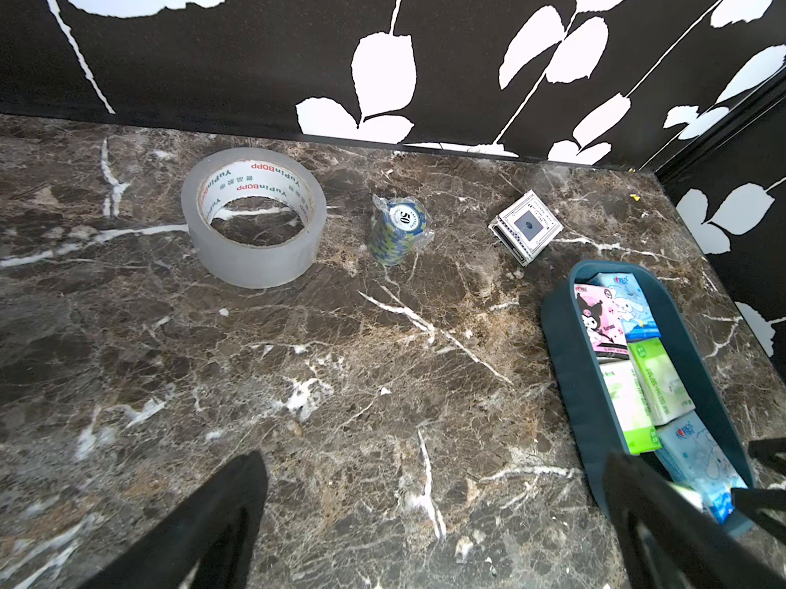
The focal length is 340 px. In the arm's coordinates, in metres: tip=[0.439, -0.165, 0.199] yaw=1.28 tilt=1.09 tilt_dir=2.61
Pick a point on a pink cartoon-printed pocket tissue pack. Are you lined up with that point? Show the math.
Pink cartoon-printed pocket tissue pack: at (595, 298)
Where the gripper would land if it went straight down: (336, 494)
Gap right in the picture ≈ 0.224 m
Gap up in the picture ≈ 0.161 m
Picture right, in the arm's axes = (cos(yaw), sin(yaw)) = (cos(1.28), sin(1.28)) = (0.287, 0.958)
Picture up, in the arm's axes = (-sin(yaw), cos(yaw)) = (-0.958, 0.287)
Move = gap right · picture right + gap up · picture up = 0.224 · (0.287, 0.958) + 0.161 · (-0.958, 0.287) = (-0.090, 0.261) m
Goal = tip + move = (0.439, -0.165) + (-0.090, 0.261) = (0.349, 0.096) m
Length of the move = √((-0.090)² + 0.261²) = 0.276 m
Lined up (within 0.02 m)? 0.276 ≥ 0.02, so no
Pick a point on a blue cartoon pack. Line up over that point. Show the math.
Blue cartoon pack: at (632, 309)
Where the gripper would land if it went straight down: (336, 494)
Gap right in the picture ≈ 0.277 m
Gap up in the picture ≈ 0.160 m
Picture right, in the arm's axes = (cos(yaw), sin(yaw)) = (cos(1.28), sin(1.28)) = (0.287, 0.958)
Picture up, in the arm's axes = (-sin(yaw), cos(yaw)) = (-0.958, 0.287)
Move = gap right · picture right + gap up · picture up = 0.277 · (0.287, 0.958) + 0.160 · (-0.958, 0.287) = (-0.074, 0.311) m
Goal = tip + move = (0.439, -0.165) + (-0.074, 0.311) = (0.365, 0.146) m
Length of the move = √((-0.074)² + 0.311²) = 0.320 m
Lined up before moving (within 0.02 m)? 0.320 ≥ 0.02, so no
